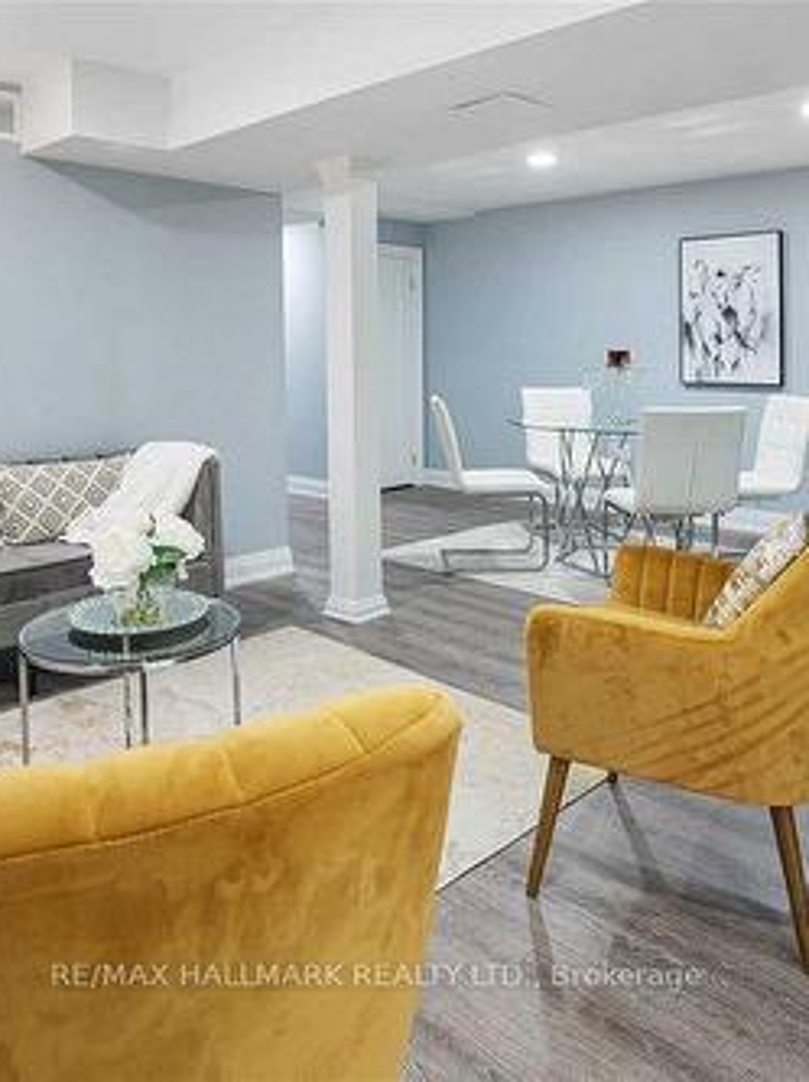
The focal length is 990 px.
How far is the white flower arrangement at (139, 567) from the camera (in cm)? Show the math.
Endpoints: (100, 591), (191, 523)
Physical span ≈ 29.5 cm
Span in the image = sqrt((191 - 100)^2 + (591 - 523)^2) = 114 px
Depth = focal length * physical span / span in the image = 990 * 29.5 / 114 = 256.2 cm
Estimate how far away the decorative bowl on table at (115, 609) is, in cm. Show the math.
Endpoints: (68, 617), (210, 608)
Physical span ≈ 37.8 cm
Span in the image = sqrt((210 - 68)^2 + (617 - 608)^2) = 142 px
Depth = focal length * physical span / span in the image = 990 * 37.8 / 142 = 263.5 cm
